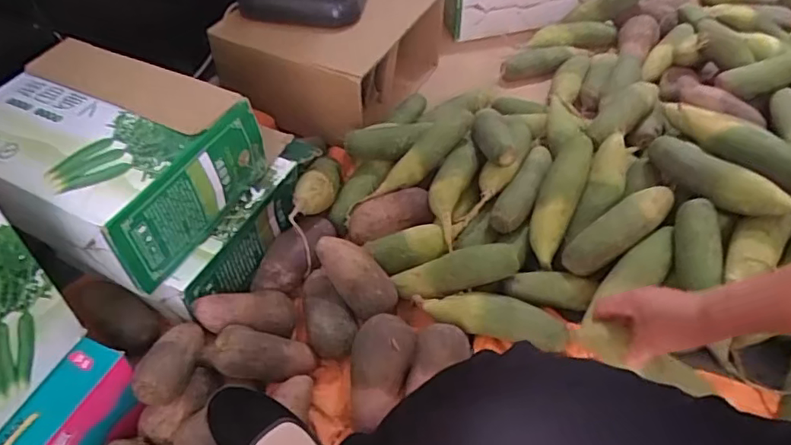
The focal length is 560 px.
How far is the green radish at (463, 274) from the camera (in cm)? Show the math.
Endpoints: (395, 287), (520, 254)
Real span ~ 18.4 cm
Span in pixels = sqrt((520 - 395)**2 + (287 - 254)**2) = 129 px
Depth = focal length * real span / span in pixels = 560 * 18.4 / 129 = 79.9 cm
